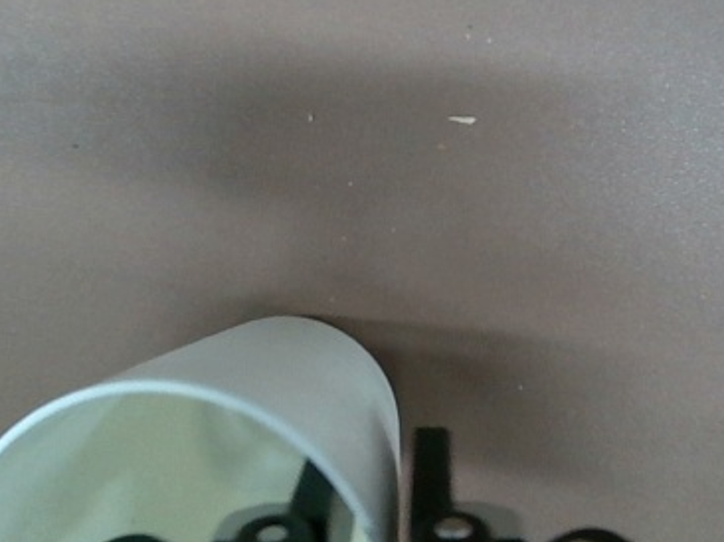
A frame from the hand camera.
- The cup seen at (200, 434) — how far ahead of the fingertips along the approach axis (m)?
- Still 0.027 metres.
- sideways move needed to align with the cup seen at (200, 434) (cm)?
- 4.7 centimetres to the left to line up with the cup seen at (200, 434).
